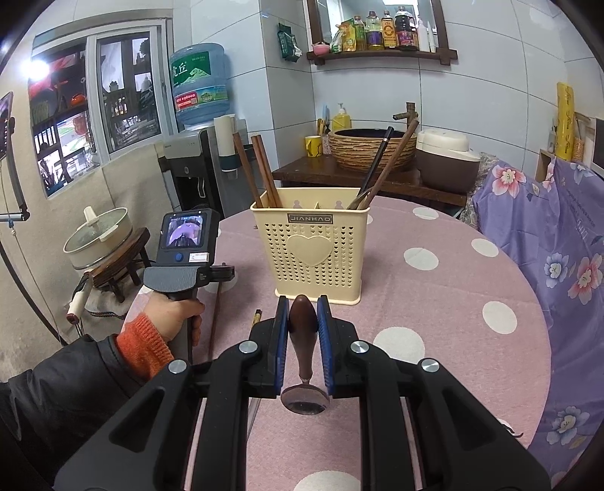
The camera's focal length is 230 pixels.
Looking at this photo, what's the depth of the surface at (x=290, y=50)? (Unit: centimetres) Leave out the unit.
79.2
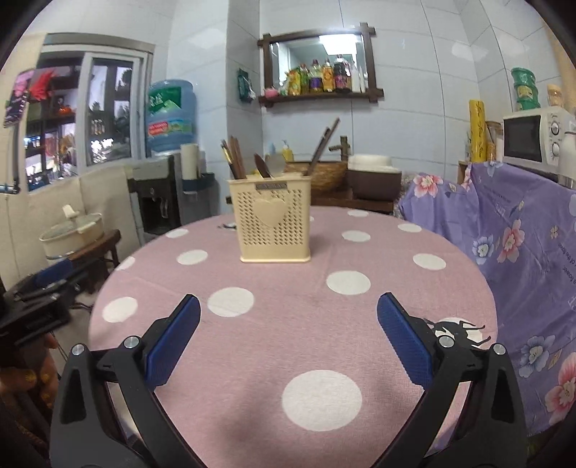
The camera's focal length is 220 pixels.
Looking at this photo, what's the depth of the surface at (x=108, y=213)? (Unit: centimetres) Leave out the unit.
87.2
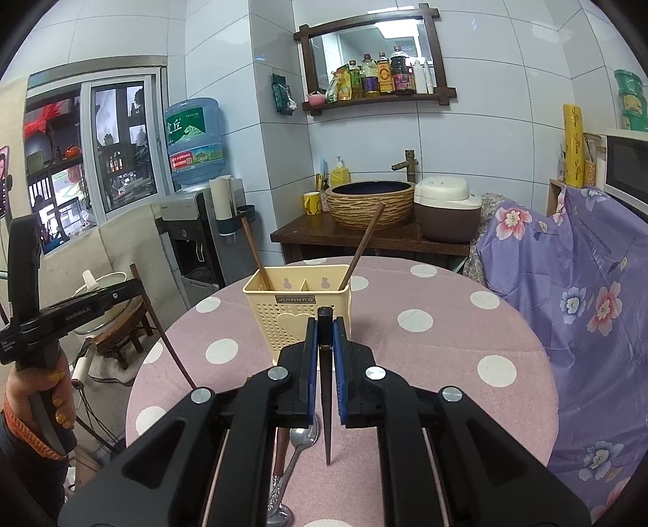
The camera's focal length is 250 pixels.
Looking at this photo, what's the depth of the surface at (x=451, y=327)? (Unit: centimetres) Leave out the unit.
41.6
